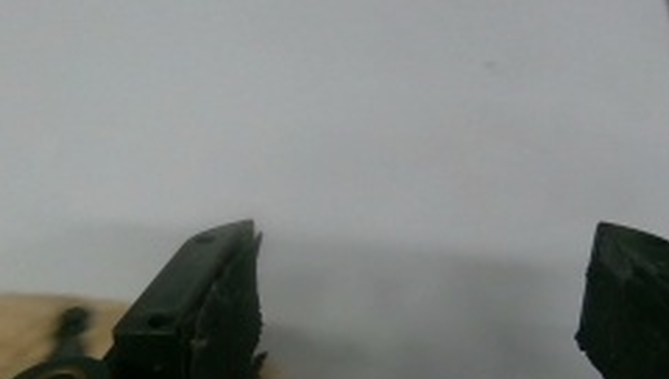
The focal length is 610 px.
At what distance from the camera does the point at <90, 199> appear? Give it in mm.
Its depth is about 165mm.

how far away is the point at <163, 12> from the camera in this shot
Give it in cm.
21.0cm or so.

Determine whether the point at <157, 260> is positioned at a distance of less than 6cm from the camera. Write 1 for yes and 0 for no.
0

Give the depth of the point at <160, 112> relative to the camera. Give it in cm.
The camera is 18.3cm from the point at <160, 112>.

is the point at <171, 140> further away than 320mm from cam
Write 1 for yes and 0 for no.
0

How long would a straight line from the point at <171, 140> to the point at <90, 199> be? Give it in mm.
I get 27mm.

